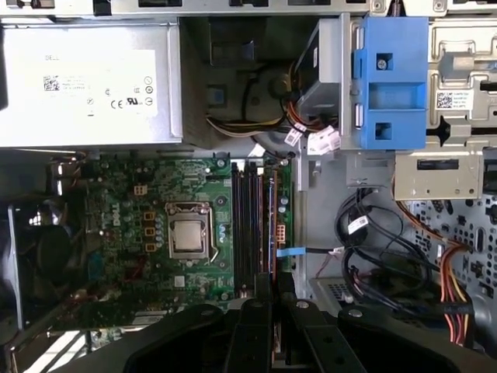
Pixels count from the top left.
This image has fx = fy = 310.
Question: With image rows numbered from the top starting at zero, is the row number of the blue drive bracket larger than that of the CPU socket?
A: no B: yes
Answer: A

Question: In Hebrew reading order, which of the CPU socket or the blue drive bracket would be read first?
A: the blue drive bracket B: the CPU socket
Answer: A

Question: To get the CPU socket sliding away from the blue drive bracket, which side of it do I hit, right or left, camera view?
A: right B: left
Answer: A

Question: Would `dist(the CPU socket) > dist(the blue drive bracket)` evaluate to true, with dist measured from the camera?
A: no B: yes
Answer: B

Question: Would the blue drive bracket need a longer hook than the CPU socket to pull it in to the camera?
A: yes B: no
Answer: B

